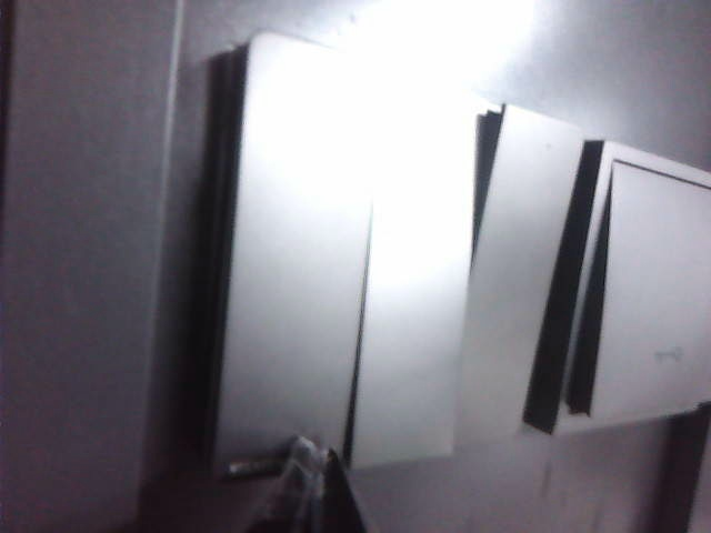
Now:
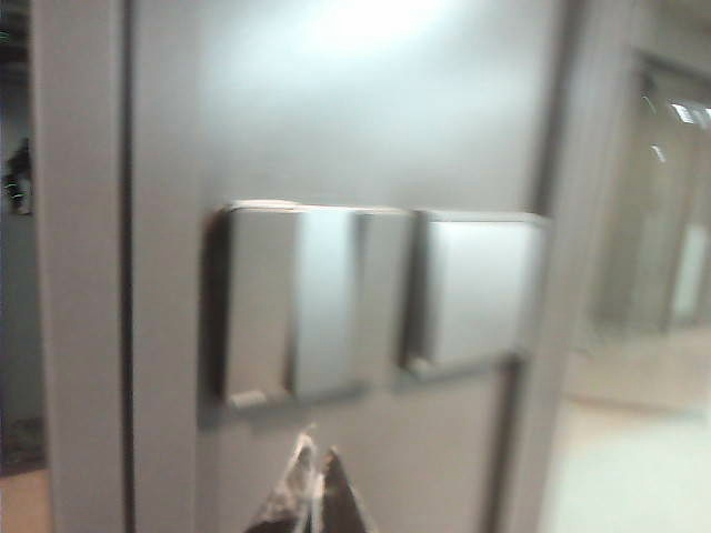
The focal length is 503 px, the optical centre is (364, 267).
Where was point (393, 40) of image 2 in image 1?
out of view
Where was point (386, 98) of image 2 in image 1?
out of view
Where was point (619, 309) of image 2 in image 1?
hidden
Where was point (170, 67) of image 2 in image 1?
out of view
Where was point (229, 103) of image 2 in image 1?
out of view
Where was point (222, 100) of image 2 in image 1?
out of view
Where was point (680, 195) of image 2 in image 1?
out of view
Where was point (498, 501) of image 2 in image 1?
out of view
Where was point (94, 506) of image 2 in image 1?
out of view
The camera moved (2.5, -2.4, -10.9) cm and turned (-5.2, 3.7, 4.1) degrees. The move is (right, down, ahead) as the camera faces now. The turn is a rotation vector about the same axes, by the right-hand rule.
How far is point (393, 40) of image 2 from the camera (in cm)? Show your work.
In image 1: out of view, so can't triangulate
Depth ≈ 23.6 cm
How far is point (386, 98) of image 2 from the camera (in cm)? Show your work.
In image 1: out of view, so can't triangulate
Depth ≈ 23.9 cm
